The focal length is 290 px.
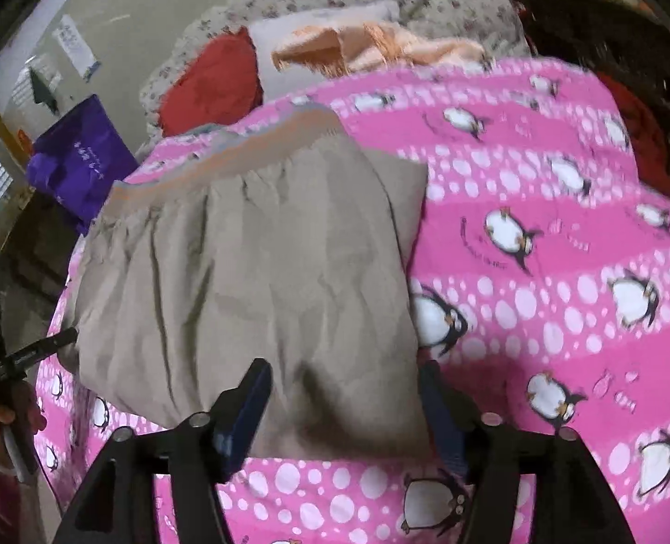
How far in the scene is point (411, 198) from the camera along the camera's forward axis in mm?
194

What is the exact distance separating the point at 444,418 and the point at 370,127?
27.8 cm

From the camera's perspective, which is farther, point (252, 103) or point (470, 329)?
point (252, 103)

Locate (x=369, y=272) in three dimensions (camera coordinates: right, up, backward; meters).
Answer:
(0.021, 0.000, -0.173)

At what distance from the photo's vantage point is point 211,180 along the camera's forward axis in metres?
0.239

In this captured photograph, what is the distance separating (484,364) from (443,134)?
0.698 ft

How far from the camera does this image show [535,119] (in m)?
0.225

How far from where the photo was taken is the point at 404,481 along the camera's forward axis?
144 mm

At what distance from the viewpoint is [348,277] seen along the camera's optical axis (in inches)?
6.76

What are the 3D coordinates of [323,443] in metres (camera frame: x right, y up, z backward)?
(-0.007, -0.099, -0.144)

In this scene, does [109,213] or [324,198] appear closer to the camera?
[324,198]

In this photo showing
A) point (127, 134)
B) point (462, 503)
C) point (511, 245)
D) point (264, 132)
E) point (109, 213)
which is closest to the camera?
point (462, 503)

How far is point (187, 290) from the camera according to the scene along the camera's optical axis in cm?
19.0

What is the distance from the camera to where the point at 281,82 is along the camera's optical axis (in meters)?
0.577

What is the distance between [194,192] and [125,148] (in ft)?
1.938

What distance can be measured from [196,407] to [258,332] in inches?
2.73

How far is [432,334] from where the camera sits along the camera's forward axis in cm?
18.0

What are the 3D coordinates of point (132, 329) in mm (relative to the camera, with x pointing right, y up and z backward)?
(-157, -42, -176)

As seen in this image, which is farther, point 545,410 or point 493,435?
point 545,410

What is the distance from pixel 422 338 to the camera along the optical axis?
0.180 metres

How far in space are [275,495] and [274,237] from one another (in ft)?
0.615

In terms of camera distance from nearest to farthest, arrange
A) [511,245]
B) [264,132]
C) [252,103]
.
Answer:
[511,245], [264,132], [252,103]

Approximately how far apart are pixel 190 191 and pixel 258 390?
230 mm
